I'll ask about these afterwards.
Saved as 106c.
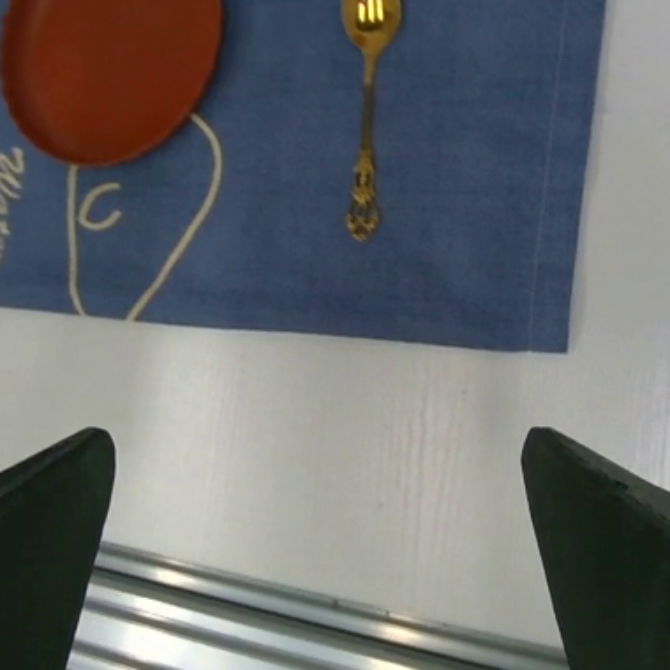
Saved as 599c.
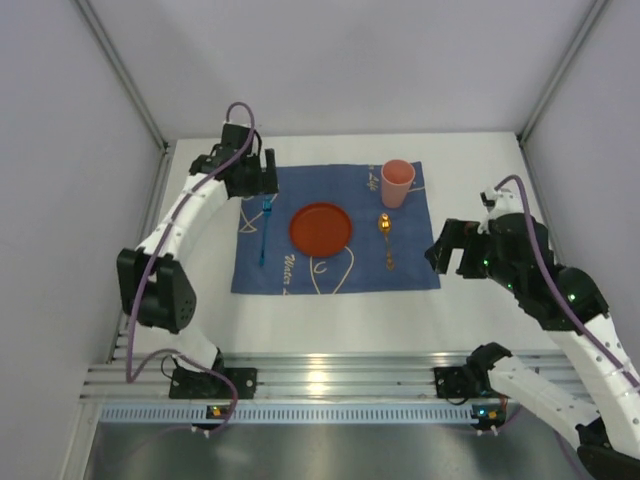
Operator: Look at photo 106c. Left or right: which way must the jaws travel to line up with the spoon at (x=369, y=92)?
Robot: right
